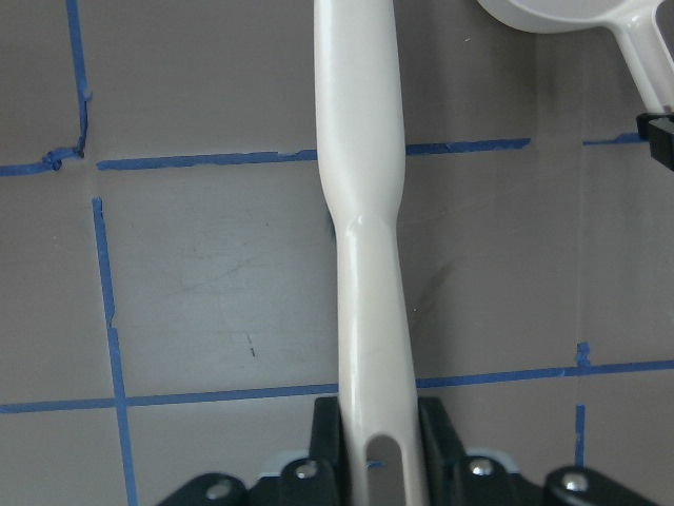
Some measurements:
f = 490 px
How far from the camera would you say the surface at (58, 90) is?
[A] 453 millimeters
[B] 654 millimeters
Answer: A
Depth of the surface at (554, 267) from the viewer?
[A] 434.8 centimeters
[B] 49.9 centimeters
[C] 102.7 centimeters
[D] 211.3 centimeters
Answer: B
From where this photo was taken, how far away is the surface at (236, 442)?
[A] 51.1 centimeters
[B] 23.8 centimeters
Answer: A
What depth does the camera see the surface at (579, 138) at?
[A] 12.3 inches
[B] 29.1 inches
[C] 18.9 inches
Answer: C
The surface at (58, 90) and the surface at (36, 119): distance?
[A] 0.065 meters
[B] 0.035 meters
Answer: B
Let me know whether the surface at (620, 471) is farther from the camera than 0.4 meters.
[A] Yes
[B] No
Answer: A
